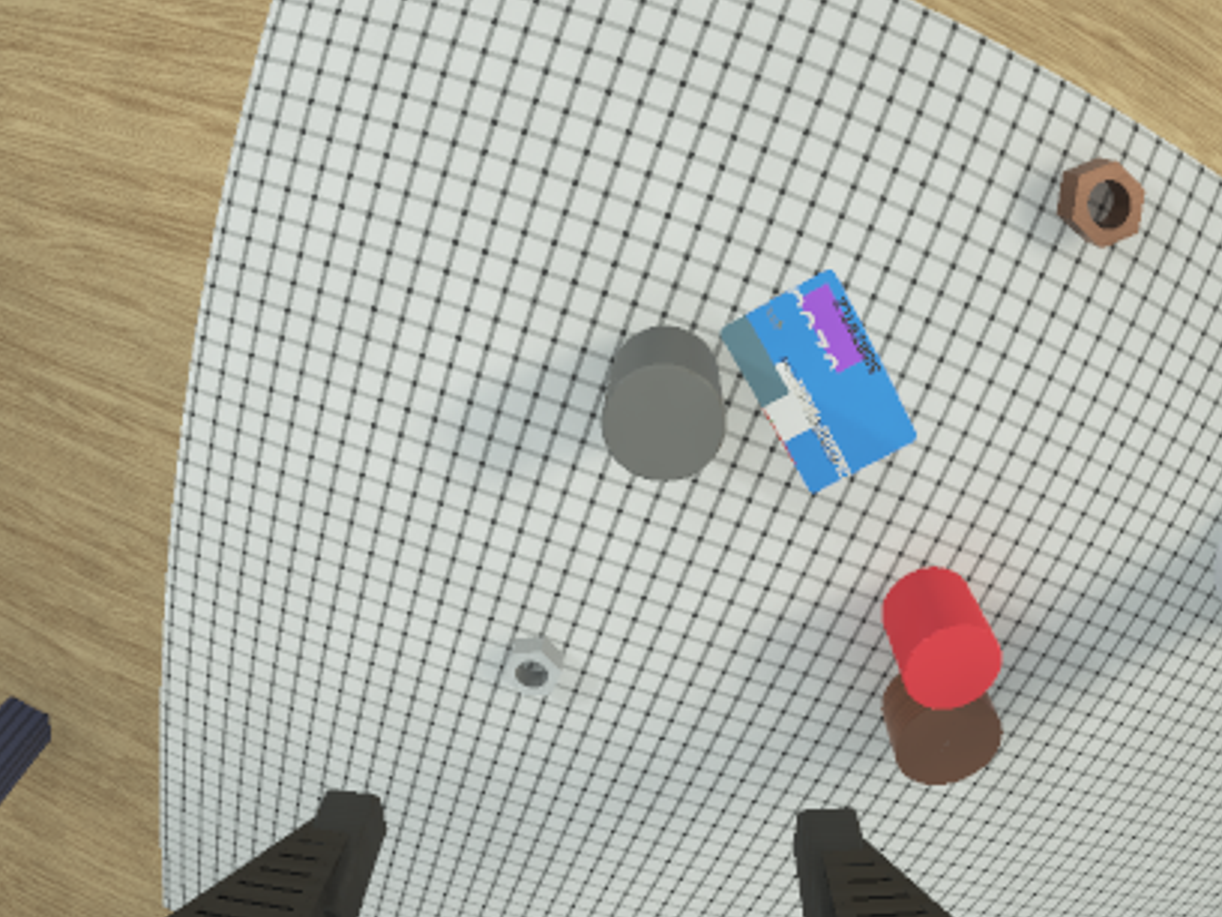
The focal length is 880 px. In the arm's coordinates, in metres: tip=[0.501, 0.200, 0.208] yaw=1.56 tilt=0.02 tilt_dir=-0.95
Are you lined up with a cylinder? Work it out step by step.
Cylinder: pixel (663, 406)
Where the gripper would land: (635, 414)
Gap right in the image ~ 0.010 m
Gap up in the image ~ 0.003 m
Image right, in the arm's axes = (cos(yaw), sin(yaw)) = (cos(1.56), sin(1.56)) = (0.011, 1.000)
Image up, in the arm's axes = (-sin(yaw), cos(yaw)) = (-1.000, 0.011)
Move = gap right * image right + gap up * image up = 0.010 * (0.011, 1.000) + 0.003 * (-1.000, 0.011) = (-0.003, 0.010) m
Goal = tip + move = (0.501, 0.200) + (-0.003, 0.010) = (0.498, 0.210) m
Length of the move = sqrt((-0.003)**2 + 0.010**2) = 0.010 m
Lined up (within 0.02 m)? 0.010 < 0.02, so yes
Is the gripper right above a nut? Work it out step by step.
Nut: pixel (534, 654)
Where the gripper would land: (635, 414)
Gap right in the image ~ -0.049 m
Gap up in the image ~ -0.138 m
Image right, in the arm's axes = (cos(yaw), sin(yaw)) = (cos(1.56), sin(1.56)) = (0.011, 1.000)
Image up, in the arm's axes = (-sin(yaw), cos(yaw)) = (-1.000, 0.011)
Move = gap right * image right + gap up * image up = -0.049 * (0.011, 1.000) + (-0.138) * (-1.000, 0.011) = (0.137, -0.051) m
Goal = tip + move = (0.501, 0.200) + (0.137, -0.051) = (0.638, 0.149) m
Length of the move = sqrt(0.137**2 + (-0.051)**2) = 0.146 m
Lined up (within 0.02 m)? 0.146 >= 0.02, so no
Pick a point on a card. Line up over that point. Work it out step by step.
Card: pixel (819, 382)
Where the gripper would land: (635, 414)
Gap right in the image ~ 0.075 m
Gap up in the image ~ -0.004 m
Image right, in the arm's axes = (cos(yaw), sin(yaw)) = (cos(1.56), sin(1.56)) = (0.011, 1.000)
Image up, in the arm's axes = (-sin(yaw), cos(yaw)) = (-1.000, 0.011)
Move = gap right * image right + gap up * image up = 0.075 * (0.011, 1.000) + (-0.004) * (-1.000, 0.011) = (0.005, 0.075) m
Goal = tip + move = (0.501, 0.200) + (0.005, 0.075) = (0.506, 0.275) m
Length of the move = sqrt(0.005**2 + 0.075**2) = 0.075 m
Already lined up (within 0.02 m)? 0.075 >= 0.02, so no
